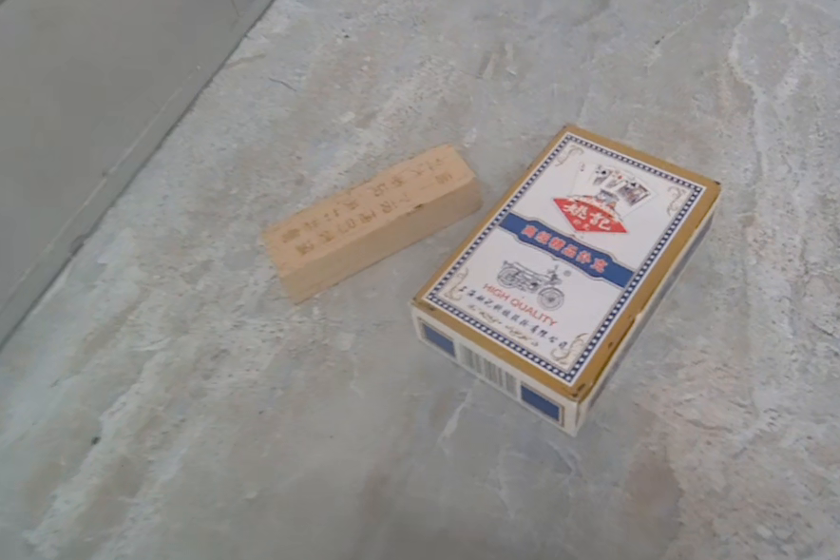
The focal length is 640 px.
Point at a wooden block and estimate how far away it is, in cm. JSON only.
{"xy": [371, 233], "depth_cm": 21.1}
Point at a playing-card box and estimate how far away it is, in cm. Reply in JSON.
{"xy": [567, 273], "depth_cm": 18.6}
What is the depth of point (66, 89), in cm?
27.5
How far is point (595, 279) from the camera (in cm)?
18.3
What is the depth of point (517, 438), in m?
0.17
